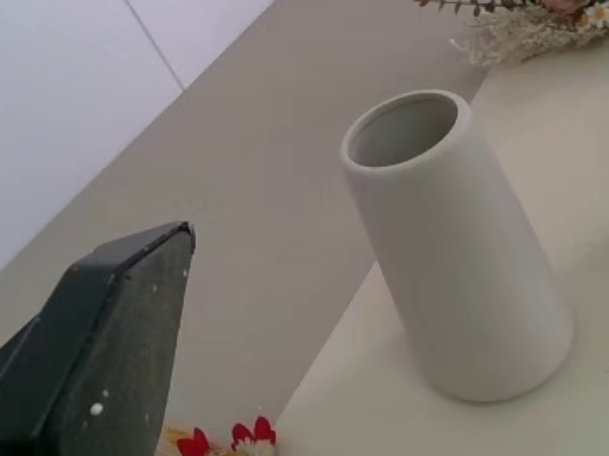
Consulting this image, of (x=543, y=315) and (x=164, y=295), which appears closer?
(x=164, y=295)

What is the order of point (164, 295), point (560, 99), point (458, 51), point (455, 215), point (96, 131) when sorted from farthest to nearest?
point (96, 131)
point (458, 51)
point (560, 99)
point (455, 215)
point (164, 295)

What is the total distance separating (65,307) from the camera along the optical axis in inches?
2.92

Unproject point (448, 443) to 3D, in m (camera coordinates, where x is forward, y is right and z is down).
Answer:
(0.320, 0.068, 0.102)

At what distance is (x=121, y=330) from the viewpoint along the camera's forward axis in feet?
0.250

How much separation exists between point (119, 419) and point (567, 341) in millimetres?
286

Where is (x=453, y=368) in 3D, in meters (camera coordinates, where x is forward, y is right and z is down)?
(0.310, 0.069, 0.065)

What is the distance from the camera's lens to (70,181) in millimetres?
715

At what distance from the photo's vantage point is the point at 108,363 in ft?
0.237

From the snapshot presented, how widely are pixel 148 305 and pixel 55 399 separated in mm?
24

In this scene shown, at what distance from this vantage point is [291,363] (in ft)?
1.326

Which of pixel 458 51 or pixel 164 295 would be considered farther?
pixel 458 51

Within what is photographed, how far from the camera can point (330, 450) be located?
34.8 centimetres

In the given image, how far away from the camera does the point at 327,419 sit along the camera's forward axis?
0.363 metres

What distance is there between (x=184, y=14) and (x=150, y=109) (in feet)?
0.420

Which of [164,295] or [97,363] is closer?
[97,363]

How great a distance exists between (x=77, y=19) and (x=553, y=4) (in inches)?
18.91

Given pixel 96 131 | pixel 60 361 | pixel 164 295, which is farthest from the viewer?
pixel 96 131

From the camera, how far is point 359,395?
0.364 metres

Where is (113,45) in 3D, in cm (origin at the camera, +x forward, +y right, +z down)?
(73.8, -20.9, -20.1)

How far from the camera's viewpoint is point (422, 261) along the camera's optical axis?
275mm

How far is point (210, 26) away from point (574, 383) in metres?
0.666
